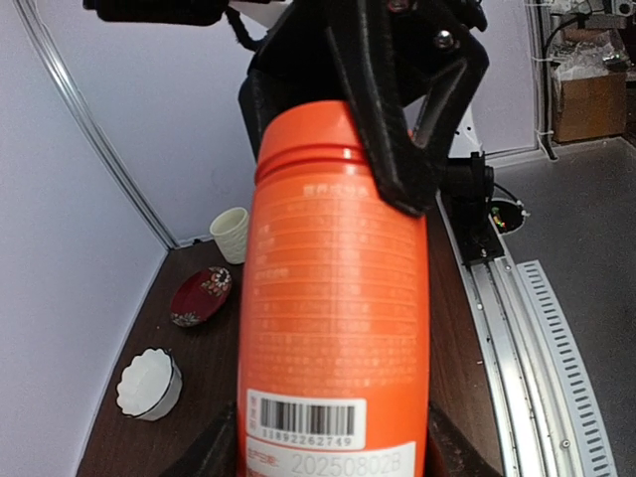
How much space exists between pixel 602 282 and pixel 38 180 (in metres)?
1.053

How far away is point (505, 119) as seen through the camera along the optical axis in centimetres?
63.0

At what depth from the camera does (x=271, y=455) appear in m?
0.062

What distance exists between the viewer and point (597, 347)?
0.321m

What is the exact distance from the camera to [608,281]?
373 millimetres

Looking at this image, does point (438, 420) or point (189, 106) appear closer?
point (438, 420)

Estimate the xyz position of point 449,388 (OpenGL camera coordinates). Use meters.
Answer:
(0.152, -0.173, -0.373)

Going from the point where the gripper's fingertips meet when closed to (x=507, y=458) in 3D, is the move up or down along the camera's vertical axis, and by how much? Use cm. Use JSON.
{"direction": "down", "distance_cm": 17.9}

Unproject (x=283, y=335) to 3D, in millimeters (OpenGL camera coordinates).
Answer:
(-9, -18, -69)

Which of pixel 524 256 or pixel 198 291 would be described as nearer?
pixel 524 256

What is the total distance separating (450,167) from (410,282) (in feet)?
1.437

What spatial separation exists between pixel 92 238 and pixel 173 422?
0.472 m

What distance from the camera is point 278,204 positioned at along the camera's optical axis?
7.9cm

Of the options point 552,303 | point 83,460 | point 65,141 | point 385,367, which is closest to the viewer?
point 385,367

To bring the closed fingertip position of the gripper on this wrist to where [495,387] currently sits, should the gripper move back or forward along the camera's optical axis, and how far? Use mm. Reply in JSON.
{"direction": "forward", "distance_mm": 257}

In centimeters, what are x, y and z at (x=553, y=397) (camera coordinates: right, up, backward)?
(26.7, -17.6, -30.6)

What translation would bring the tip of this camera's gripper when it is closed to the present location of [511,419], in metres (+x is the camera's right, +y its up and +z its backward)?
(0.212, -0.145, -0.220)

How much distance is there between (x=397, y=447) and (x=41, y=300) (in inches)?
28.39

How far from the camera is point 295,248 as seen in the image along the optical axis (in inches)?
2.89

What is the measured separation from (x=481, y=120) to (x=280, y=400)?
737 mm

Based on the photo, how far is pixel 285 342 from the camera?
0.224ft

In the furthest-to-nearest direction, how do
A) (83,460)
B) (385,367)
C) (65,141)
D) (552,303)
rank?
(65,141) > (83,460) > (552,303) > (385,367)

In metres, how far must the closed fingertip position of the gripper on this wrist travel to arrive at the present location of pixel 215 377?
0.478

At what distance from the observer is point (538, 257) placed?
0.455 metres

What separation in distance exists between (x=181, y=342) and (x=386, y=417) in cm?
61.7

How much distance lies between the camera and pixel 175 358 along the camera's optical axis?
0.562 meters
